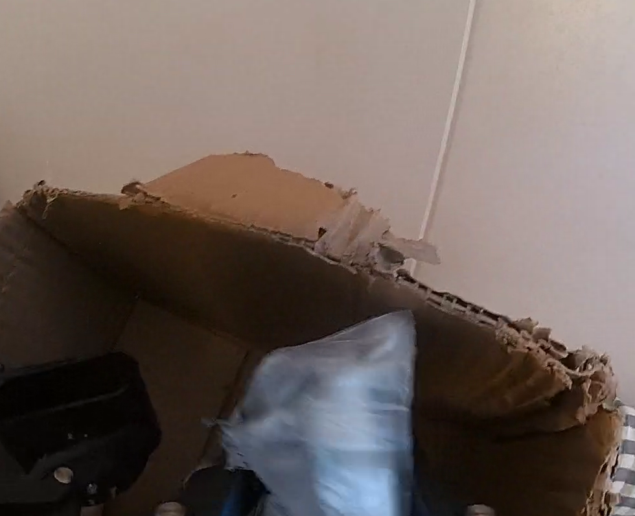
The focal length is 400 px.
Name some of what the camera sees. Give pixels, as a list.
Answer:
- cardboard box [507, 404]
- white wall [262, 28]

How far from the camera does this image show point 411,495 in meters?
0.077

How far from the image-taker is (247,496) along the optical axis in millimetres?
83

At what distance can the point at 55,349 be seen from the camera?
209 millimetres

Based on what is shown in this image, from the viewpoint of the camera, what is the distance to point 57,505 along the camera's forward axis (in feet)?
0.225

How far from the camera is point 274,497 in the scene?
8.1 cm

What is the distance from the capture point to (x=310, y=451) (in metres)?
0.078

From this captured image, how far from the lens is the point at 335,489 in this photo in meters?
0.074

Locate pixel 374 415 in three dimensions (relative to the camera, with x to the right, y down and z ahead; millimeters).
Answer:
(13, 35, 82)

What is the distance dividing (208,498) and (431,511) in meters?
0.049

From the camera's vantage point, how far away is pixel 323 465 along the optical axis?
7.6 centimetres

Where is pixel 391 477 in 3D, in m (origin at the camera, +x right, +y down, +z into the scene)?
(0.016, 0.048, 0.077)
